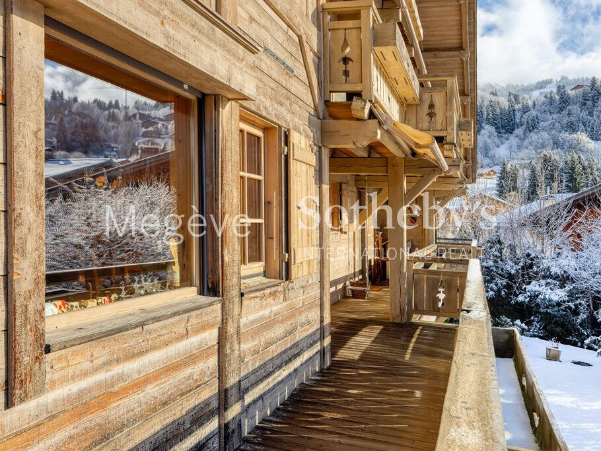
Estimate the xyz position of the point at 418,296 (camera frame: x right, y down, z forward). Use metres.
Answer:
(1.80, 1.09, 7.65)

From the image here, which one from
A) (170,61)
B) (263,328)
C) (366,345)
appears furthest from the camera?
(366,345)

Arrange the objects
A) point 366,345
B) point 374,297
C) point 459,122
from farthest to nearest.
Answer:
point 374,297, point 459,122, point 366,345

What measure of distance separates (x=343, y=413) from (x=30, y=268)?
3081 millimetres

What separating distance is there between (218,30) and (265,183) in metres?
1.49

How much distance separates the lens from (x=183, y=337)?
2.69 metres

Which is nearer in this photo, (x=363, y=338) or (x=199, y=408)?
(x=199, y=408)

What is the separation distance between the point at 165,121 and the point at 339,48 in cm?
279

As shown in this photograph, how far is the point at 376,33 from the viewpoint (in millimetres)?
4809

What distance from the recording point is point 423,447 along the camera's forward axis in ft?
11.7

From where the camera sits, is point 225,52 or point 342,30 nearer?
point 225,52

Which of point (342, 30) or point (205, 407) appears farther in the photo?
point (342, 30)

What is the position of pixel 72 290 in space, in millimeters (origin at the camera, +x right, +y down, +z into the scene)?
(-1007, 289, 2211)

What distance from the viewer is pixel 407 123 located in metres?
7.25

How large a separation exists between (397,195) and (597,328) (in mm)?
12471

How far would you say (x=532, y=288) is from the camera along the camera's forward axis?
1739 cm

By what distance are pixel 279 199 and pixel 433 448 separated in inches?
85.6

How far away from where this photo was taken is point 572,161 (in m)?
45.5

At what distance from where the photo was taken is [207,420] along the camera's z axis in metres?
2.95

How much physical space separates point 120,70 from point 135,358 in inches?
53.9

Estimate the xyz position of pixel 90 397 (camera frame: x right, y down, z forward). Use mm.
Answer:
(-856, 699, 2037)

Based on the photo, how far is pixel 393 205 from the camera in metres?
7.62

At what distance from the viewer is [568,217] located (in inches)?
941
